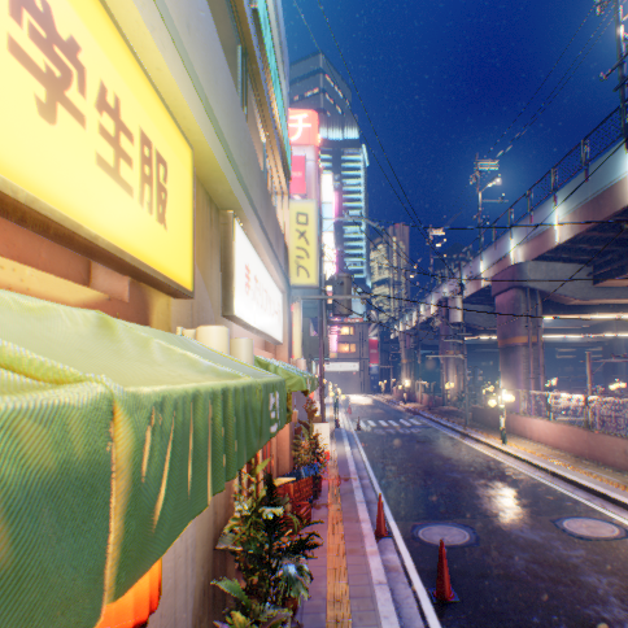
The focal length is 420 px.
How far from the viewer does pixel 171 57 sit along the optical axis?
10.6ft

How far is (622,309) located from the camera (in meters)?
23.3

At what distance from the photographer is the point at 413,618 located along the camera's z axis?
5.36 m

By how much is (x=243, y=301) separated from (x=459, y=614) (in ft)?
17.7

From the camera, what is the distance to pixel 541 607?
5404 millimetres

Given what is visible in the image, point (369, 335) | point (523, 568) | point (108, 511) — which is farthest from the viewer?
point (369, 335)

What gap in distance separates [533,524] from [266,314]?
7398 mm

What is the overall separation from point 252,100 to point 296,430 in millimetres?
8606

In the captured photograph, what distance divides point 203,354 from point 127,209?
1.03 meters

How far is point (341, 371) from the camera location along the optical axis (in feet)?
228

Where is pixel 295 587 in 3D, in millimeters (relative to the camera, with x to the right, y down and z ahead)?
(-190, 2840, 4104)

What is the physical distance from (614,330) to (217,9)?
141 ft

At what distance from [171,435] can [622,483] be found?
45.4 ft

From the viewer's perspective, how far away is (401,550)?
756 cm

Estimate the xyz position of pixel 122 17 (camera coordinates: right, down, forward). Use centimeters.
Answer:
(-112, -175, 274)

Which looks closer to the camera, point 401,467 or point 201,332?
point 201,332

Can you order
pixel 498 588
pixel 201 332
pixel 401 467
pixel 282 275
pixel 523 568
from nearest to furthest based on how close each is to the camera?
pixel 201 332
pixel 498 588
pixel 523 568
pixel 282 275
pixel 401 467

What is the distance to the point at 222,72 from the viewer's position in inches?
188

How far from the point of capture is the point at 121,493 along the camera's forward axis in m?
0.68

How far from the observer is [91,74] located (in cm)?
237

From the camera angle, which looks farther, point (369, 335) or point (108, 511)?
point (369, 335)

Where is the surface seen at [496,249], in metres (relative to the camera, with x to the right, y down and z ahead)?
(12.27, -4.20, 27.34)

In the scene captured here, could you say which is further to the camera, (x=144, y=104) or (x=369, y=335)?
(x=369, y=335)
